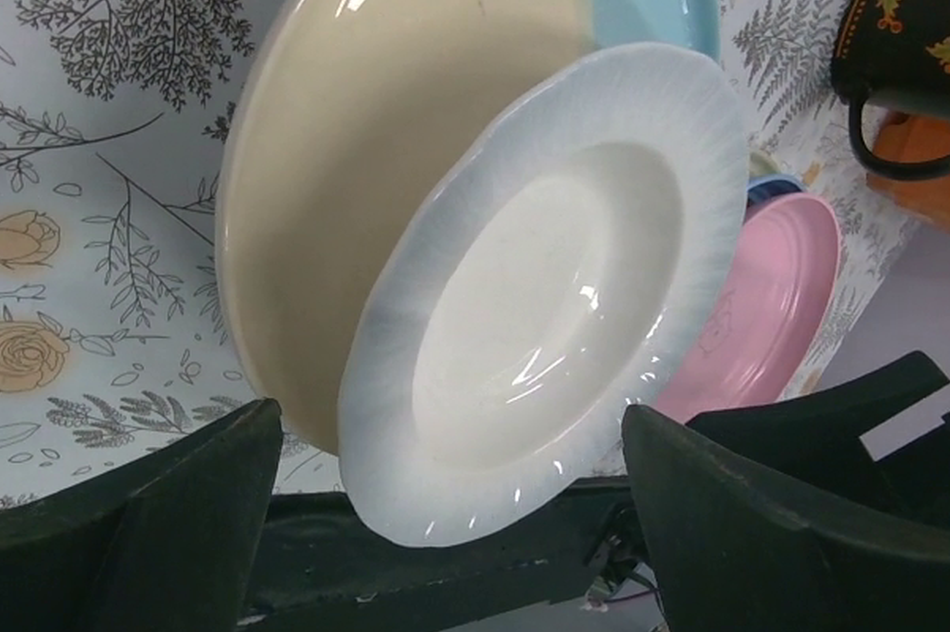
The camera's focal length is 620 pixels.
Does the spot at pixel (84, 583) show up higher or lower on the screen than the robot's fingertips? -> lower
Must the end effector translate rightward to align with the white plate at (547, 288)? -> yep
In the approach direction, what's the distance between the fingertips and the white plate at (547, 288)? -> 92mm
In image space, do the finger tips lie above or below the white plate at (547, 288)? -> below
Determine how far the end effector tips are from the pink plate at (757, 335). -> 380mm
